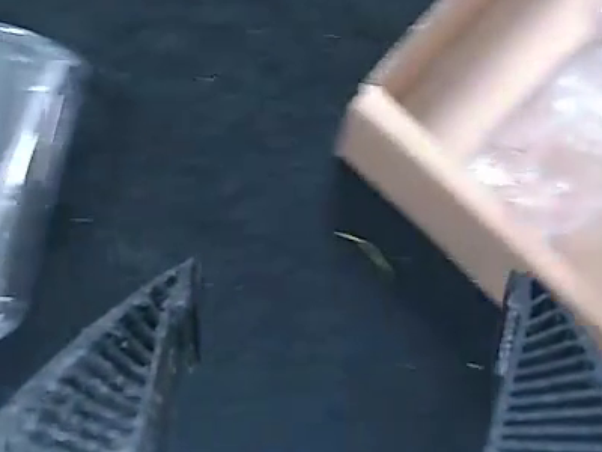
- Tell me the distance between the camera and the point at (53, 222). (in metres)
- 0.234 meters.
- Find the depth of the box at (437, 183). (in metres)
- 0.193 meters.
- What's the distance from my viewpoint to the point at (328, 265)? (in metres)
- 0.236 meters.
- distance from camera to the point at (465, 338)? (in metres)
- 0.234 meters.
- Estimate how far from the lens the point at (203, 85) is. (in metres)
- 0.246 meters.
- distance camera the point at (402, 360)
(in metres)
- 0.232 meters.
